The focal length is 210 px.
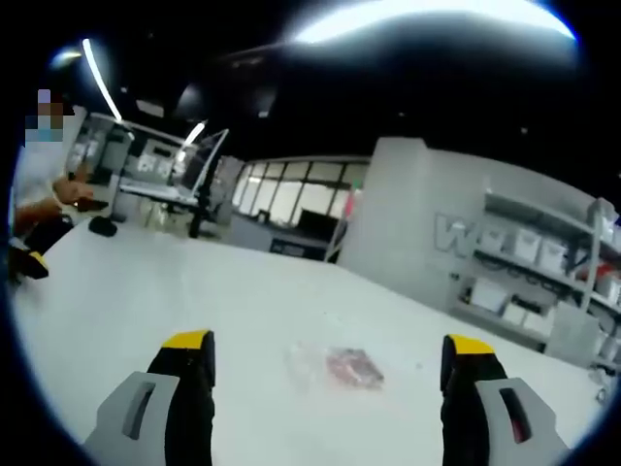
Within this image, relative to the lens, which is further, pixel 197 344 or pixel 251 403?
pixel 251 403

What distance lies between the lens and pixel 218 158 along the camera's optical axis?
2.226 feet

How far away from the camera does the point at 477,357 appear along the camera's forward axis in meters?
0.066

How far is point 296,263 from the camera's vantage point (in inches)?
34.01

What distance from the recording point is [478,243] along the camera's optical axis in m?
1.631

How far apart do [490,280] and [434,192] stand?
1.333 m

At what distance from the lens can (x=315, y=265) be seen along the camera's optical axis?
980 mm

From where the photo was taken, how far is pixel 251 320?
0.993ft

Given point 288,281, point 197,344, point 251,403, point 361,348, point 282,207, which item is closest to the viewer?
point 197,344

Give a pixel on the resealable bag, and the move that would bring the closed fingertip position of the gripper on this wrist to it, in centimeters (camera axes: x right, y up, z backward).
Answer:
(342, 367), offset (1.5, -12.5, -13.0)

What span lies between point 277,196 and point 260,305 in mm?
4967

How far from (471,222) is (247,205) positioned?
5351mm

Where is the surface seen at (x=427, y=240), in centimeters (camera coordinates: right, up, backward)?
(131.2, 2.1, -238.2)

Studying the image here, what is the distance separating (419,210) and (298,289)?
2406 mm

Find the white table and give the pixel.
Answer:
(146,291)

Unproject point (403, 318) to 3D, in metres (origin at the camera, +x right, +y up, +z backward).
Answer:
(0.242, -0.234, -0.566)

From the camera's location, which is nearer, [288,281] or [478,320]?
[288,281]

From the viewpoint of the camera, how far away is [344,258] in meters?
2.970

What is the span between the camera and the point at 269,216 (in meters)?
2.647
